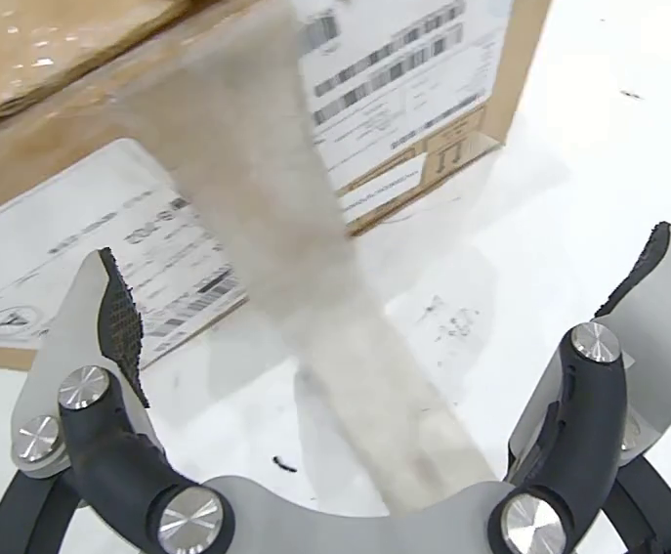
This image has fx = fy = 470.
[request] In terms of distance from the camera, does the point at column 30, row 214 exceed the point at column 369, row 330?
a. No b. Yes
[reply] a
[request] Which one is more in the foreground, the point at column 389, row 83 or the point at column 633, row 395?
a. the point at column 389, row 83 b. the point at column 633, row 395
[reply] b
[request] distance camera the point at column 465, row 22
a. 7cm b. 13cm
[reply] b
[request] Can you tell how much farther the camera is from the point at column 460, row 186 than from the point at column 103, row 119?
a. 19cm b. 13cm
[reply] b
[request] Kindly provide the distance between the point at column 389, row 83 and the point at column 103, row 119.
a. 13cm b. 8cm
[reply] b
[request] What's the straight distance from the point at column 465, row 22 over to the point at column 369, row 330?
a. 3cm b. 14cm c. 1cm d. 7cm
[reply] b
